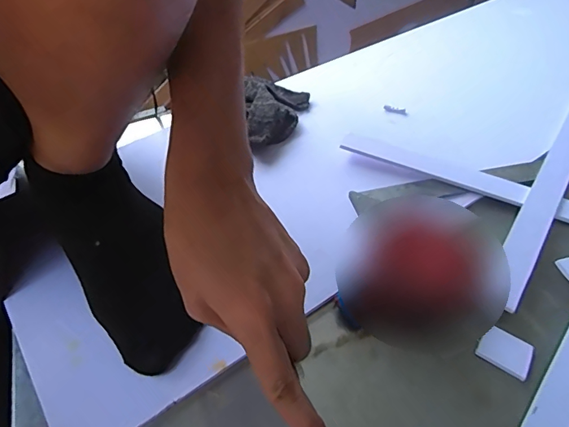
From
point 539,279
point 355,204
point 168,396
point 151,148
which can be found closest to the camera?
point 168,396

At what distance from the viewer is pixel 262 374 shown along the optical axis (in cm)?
23.3

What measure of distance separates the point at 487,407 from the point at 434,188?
20.9 centimetres

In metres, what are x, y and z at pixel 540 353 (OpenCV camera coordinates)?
(0.191, 0.105, 0.332)

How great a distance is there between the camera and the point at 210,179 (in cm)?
25.3

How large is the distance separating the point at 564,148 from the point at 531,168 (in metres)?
0.059

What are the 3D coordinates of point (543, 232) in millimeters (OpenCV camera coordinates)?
(231, 17, 397)

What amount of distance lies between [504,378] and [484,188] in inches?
7.38

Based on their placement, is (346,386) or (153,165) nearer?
(346,386)

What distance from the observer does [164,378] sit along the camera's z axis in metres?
0.326

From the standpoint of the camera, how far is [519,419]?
303 mm

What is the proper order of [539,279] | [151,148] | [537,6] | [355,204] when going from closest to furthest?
[539,279] < [355,204] < [151,148] < [537,6]

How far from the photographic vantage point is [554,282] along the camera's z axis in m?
0.368

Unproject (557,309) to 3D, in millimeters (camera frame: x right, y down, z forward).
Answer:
(217, 76, 354)

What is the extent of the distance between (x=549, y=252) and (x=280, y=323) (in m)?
0.273

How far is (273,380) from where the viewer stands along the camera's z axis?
23.2 cm

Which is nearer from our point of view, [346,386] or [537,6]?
[346,386]

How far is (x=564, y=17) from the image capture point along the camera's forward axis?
2.437ft

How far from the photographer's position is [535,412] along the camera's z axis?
0.992ft

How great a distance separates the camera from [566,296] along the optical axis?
360 millimetres

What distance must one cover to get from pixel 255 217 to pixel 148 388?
163mm

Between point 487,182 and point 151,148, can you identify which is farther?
point 151,148

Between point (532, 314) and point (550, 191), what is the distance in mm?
146
